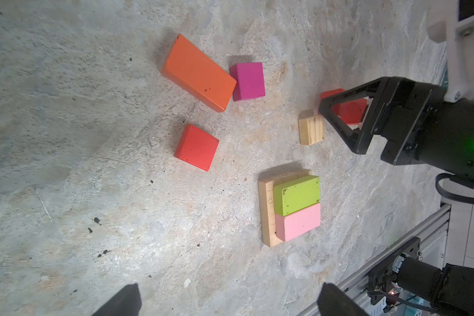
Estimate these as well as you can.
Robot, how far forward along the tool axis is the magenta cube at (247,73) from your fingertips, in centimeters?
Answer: 15.5 cm.
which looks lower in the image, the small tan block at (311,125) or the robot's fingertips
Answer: The robot's fingertips.
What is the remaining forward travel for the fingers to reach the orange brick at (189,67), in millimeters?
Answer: 128 mm.
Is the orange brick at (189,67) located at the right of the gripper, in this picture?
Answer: No.
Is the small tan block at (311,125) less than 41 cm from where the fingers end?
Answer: Yes.
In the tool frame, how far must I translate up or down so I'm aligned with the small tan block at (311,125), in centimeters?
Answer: Up 2.8 cm.
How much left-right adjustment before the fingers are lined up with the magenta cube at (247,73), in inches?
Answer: Right 0.8 in.
